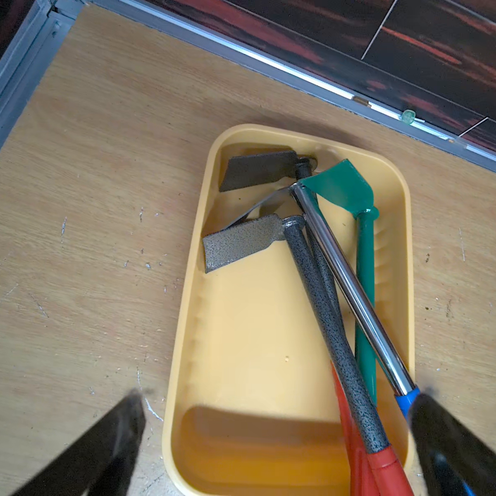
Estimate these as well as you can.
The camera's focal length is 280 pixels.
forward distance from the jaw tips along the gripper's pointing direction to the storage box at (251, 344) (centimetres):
18.8
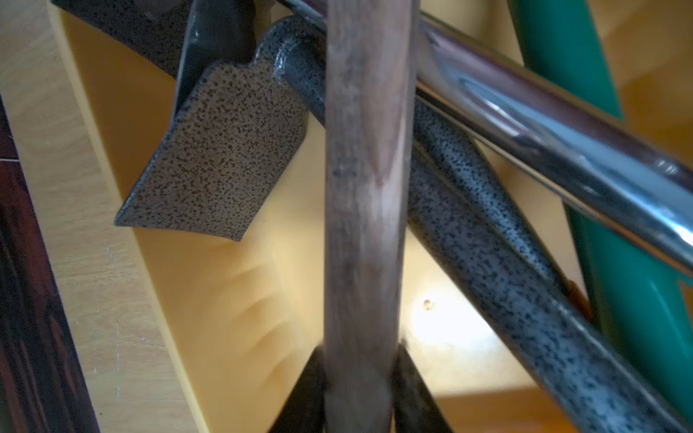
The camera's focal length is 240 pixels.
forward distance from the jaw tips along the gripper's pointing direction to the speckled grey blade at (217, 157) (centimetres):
5.9
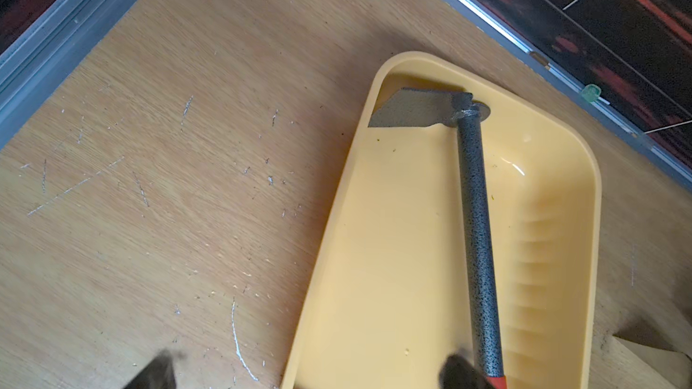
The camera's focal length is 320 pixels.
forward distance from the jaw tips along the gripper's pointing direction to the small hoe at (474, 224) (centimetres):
18.8
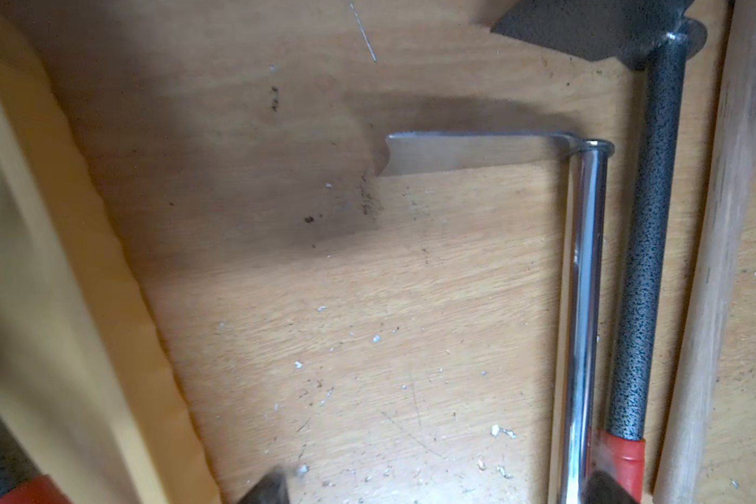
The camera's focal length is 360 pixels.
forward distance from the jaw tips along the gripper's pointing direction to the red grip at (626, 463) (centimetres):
8.3
